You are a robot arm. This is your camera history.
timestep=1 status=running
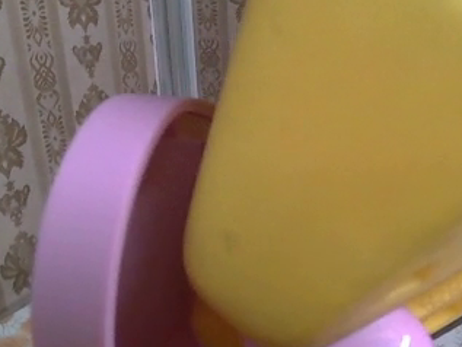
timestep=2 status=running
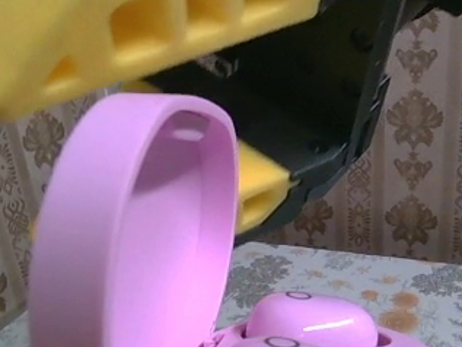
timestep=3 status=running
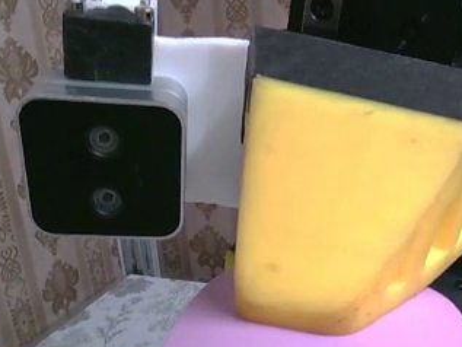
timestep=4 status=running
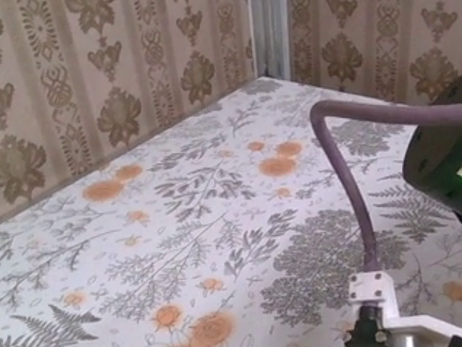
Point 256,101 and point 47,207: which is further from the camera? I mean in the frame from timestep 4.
point 256,101

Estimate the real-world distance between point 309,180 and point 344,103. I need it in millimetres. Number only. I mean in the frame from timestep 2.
23

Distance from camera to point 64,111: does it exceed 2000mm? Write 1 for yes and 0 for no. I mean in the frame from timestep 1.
0

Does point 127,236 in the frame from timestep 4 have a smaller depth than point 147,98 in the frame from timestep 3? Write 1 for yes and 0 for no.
0

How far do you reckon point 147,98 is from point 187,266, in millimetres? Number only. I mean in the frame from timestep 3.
744

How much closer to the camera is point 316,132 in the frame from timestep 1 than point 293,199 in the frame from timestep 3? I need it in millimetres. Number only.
27

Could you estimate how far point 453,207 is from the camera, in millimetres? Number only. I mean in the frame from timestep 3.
76

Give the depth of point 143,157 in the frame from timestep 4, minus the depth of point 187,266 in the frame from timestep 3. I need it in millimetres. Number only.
-211

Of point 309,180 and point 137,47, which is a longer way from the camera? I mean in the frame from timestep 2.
point 309,180

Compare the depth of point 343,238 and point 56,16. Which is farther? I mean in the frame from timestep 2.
point 343,238

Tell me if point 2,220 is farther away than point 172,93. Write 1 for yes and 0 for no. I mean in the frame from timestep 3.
1

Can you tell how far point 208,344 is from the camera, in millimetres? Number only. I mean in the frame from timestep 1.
62

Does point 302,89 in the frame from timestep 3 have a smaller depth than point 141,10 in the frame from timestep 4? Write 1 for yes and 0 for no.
1

